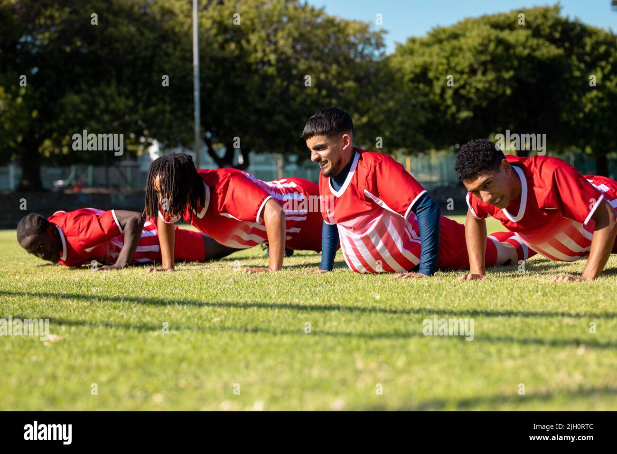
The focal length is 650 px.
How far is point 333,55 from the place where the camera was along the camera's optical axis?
30828mm

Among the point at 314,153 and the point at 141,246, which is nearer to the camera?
the point at 314,153

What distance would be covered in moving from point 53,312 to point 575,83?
36.8 metres

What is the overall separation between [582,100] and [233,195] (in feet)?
111

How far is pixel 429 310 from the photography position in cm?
467

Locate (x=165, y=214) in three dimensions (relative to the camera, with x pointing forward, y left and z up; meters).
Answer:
(7.46, 1.63, 0.14)

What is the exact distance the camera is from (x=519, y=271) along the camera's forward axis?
7.08 m

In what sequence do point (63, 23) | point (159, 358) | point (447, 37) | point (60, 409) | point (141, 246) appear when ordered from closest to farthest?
point (60, 409) → point (159, 358) → point (141, 246) → point (63, 23) → point (447, 37)

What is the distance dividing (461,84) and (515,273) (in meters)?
30.0

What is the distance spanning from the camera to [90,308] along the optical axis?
5246 millimetres

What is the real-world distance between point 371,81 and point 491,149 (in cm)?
2743

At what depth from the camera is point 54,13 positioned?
27.3 m

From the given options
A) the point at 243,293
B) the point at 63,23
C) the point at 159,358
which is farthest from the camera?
the point at 63,23

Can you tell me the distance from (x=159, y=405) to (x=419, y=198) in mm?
3838

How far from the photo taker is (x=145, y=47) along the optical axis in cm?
2908

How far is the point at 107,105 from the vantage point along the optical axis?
27234 mm

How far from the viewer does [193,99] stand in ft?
100.0

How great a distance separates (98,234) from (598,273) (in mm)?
5938

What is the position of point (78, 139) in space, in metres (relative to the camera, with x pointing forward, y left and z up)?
(28.39, 10.00, 3.79)

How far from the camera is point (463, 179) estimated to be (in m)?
5.50

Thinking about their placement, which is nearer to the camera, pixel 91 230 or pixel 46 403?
pixel 46 403

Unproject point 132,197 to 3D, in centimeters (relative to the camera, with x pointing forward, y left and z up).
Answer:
(3225, 867, 147)
